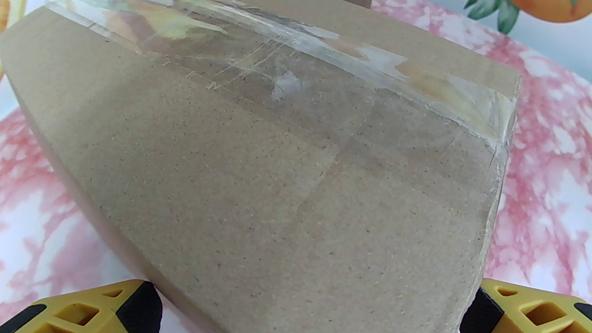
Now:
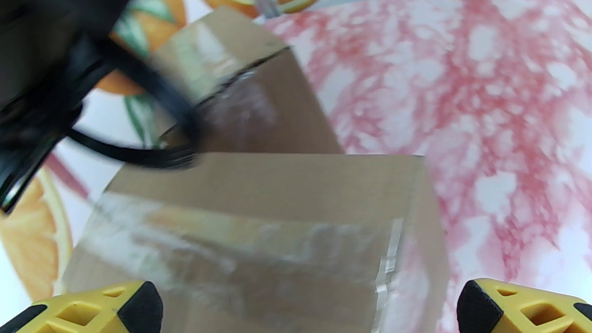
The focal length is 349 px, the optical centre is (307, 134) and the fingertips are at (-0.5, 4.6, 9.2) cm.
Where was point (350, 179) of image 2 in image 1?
[448, 53]
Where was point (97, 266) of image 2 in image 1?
[56, 23]
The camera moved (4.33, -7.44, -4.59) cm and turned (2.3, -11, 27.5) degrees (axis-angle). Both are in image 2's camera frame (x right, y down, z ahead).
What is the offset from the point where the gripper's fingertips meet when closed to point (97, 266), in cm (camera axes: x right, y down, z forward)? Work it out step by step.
Match in image 1: (56, 23)
Lens distortion: too large to triangulate
Depth ≈ 18.1 cm
Right of the camera ≈ -13.8 cm
Down from the camera ≈ 8.6 cm
Offset = (right, down, depth) − fingertips = (-13.8, 8.6, 18.1) − (-0.5, 4.6, 9.2) = (-13.3, 4.0, 8.9) cm
Is that point where the fingertips would close? no
